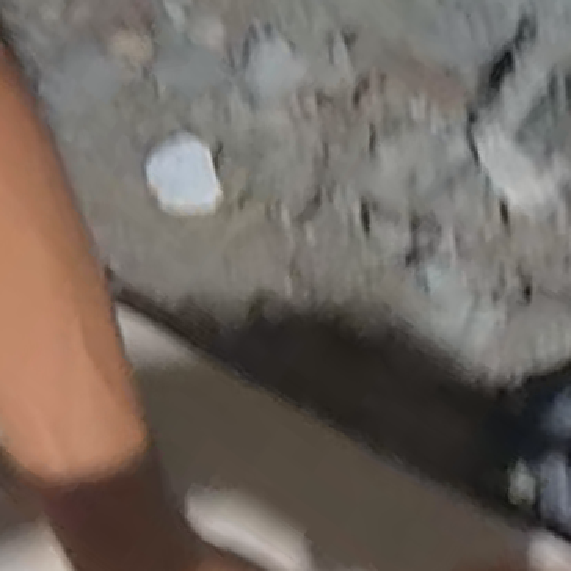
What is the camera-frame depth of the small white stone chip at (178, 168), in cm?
59.3
